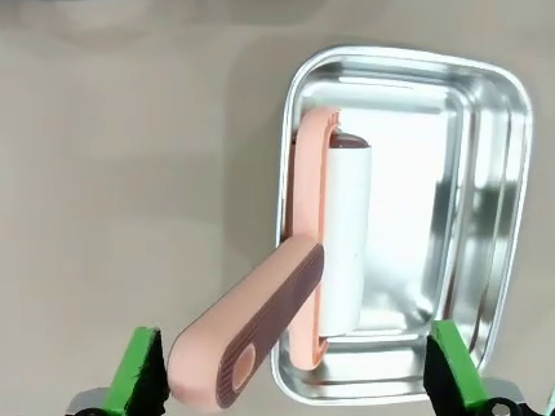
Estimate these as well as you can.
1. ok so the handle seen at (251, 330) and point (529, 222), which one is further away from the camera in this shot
point (529, 222)
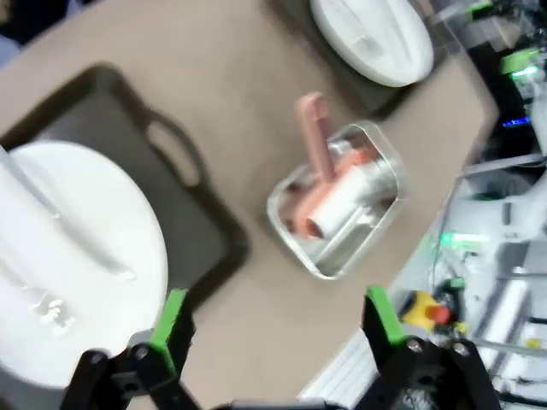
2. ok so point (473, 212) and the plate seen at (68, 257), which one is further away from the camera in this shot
point (473, 212)
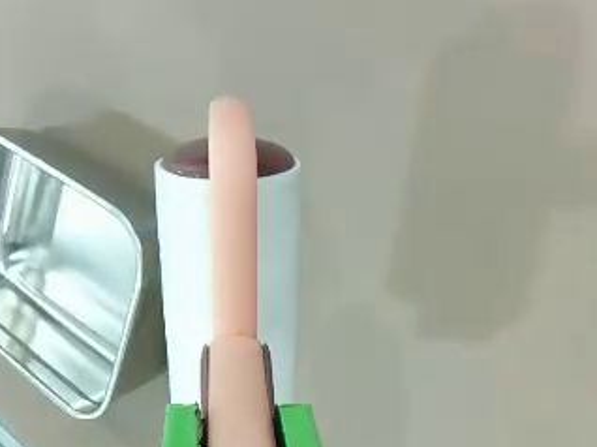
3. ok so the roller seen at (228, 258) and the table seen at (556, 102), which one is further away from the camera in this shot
the table
